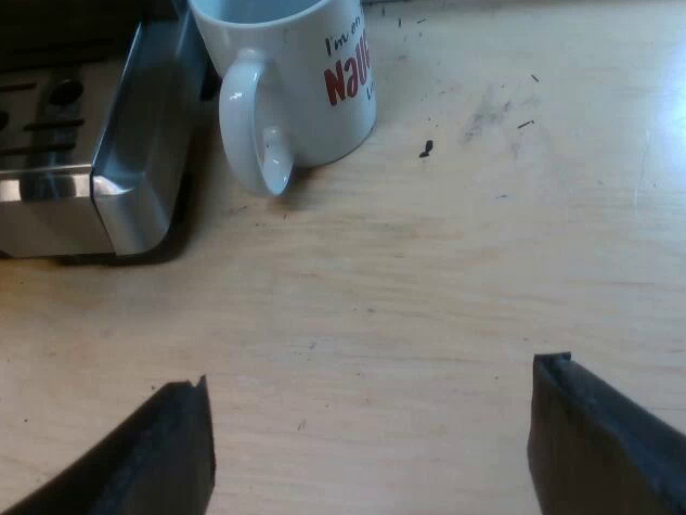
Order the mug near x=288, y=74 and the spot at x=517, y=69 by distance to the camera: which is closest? For the mug near x=288, y=74 versus the spot at x=517, y=69, closer to the camera is the mug near x=288, y=74.
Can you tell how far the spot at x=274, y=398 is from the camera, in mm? The spot at x=274, y=398 has a depth from the camera of 299 millimetres.
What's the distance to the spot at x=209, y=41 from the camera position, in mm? Relative to the camera, the spot at x=209, y=41 sits at a depth of 317 millimetres.
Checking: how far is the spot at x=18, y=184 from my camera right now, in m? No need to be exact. Relative to the camera, the spot at x=18, y=184 sits at a depth of 0.32 metres.
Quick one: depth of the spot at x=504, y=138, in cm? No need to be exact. The spot at x=504, y=138 sits 36 centimetres from the camera.
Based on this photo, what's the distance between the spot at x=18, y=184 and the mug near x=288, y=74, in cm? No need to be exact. Straight-line distance, the spot at x=18, y=184 to the mug near x=288, y=74: 14 centimetres.
